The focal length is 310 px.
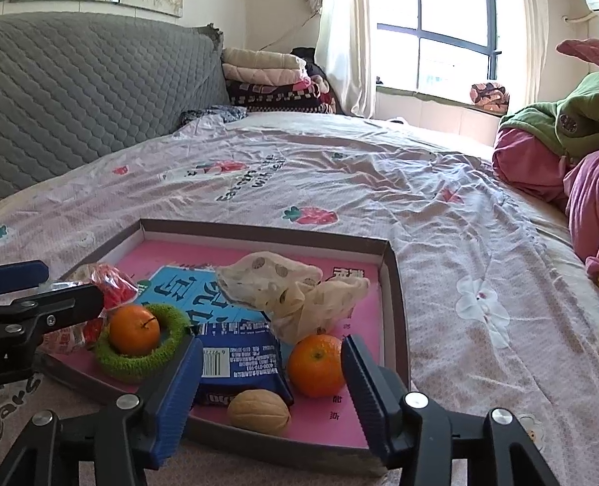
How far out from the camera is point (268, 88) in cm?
172.5

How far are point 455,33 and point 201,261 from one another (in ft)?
12.104

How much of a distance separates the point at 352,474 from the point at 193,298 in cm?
19.7

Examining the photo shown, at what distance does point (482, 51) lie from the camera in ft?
8.050

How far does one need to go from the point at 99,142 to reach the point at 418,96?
8.467 feet

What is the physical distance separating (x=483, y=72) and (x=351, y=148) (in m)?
3.121

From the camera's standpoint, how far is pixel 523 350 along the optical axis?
0.210 meters

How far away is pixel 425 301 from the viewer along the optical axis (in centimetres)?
27.0

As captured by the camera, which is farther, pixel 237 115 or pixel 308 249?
pixel 237 115

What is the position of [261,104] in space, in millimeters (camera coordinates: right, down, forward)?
(-227, -879, 1782)

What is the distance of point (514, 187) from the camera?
2.198ft

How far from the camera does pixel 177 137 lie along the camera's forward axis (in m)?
0.836

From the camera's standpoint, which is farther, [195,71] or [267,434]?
[195,71]

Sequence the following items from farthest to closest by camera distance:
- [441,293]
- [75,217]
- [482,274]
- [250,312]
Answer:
1. [75,217]
2. [482,274]
3. [441,293]
4. [250,312]

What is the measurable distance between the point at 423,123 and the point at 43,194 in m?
2.825

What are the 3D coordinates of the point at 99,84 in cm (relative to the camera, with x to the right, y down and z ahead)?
(-66.0, -56.0, 77.7)

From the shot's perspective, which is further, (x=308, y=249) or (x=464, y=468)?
(x=308, y=249)

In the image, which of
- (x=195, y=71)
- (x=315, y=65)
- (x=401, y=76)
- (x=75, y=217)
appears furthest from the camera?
(x=401, y=76)

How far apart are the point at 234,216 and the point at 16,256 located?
1.099ft

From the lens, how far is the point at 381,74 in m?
2.798

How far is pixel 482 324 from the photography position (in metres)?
0.230

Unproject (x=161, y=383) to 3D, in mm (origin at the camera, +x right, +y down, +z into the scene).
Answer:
(-40, 41, 76)

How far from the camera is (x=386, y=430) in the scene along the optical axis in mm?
64
